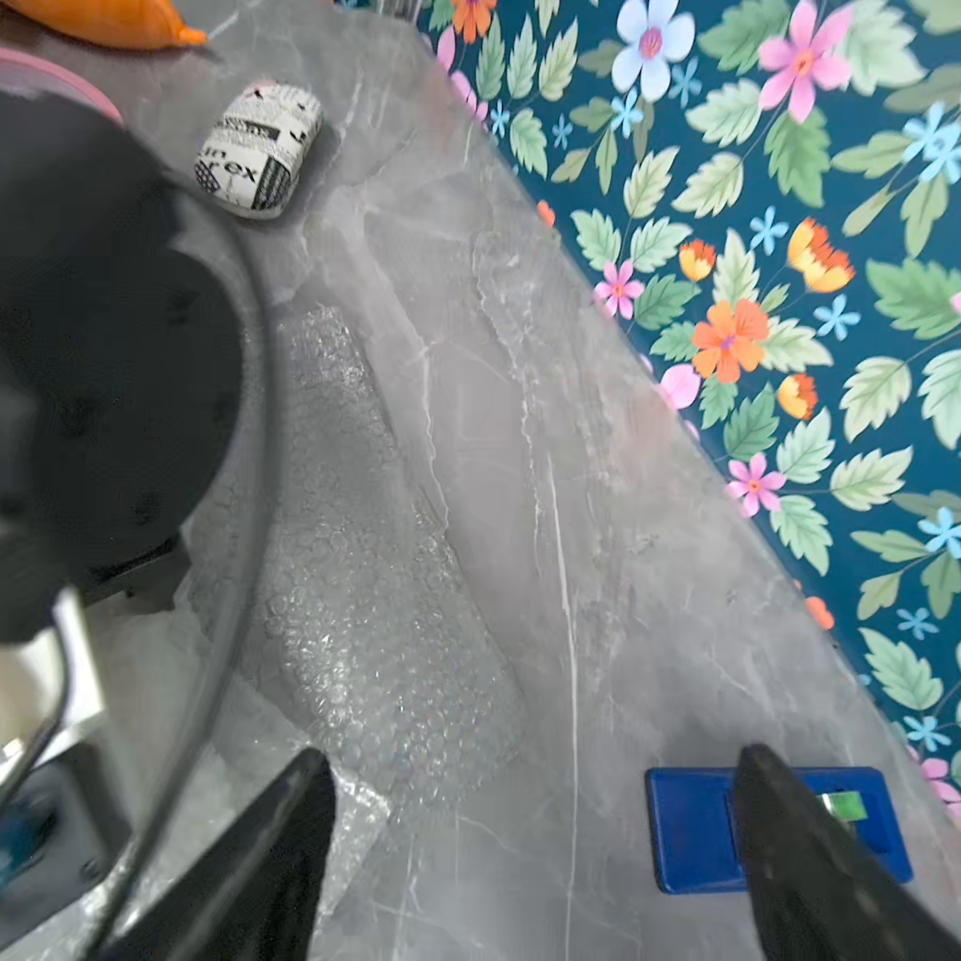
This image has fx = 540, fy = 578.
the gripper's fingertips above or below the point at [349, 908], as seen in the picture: above
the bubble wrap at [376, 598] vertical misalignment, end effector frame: down: 13 centimetres
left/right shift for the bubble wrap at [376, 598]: left: 9 centimetres
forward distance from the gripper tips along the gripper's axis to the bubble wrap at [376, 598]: 20 centimetres
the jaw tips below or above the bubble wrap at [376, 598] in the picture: below
